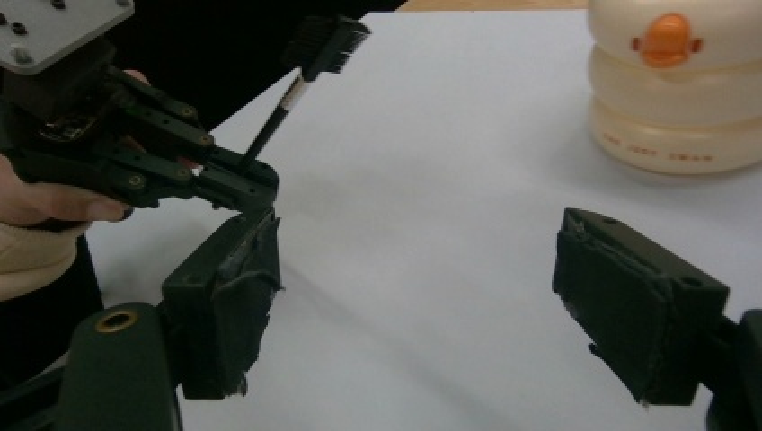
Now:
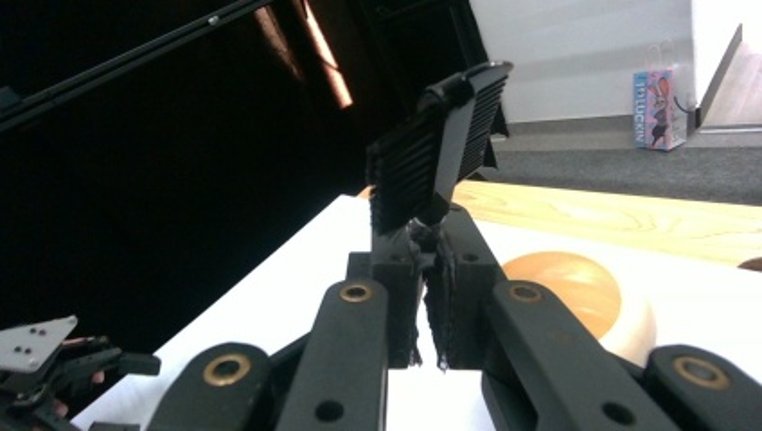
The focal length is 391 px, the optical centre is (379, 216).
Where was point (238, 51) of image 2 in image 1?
out of view
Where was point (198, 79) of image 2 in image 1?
out of view
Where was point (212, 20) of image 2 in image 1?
out of view
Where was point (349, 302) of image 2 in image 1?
on the gripper
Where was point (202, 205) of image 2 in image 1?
[197, 51]
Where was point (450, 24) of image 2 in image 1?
out of view
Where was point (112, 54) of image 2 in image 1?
out of view
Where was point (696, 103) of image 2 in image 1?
out of view
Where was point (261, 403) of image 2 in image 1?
on the gripper
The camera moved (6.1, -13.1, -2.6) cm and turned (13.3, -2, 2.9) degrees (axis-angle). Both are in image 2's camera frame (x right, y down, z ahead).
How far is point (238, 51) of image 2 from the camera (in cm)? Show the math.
Match in image 1: out of view, so can't triangulate
Depth ≈ 113.2 cm
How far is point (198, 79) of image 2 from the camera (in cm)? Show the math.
Match in image 1: out of view, so can't triangulate
Depth ≈ 107.1 cm
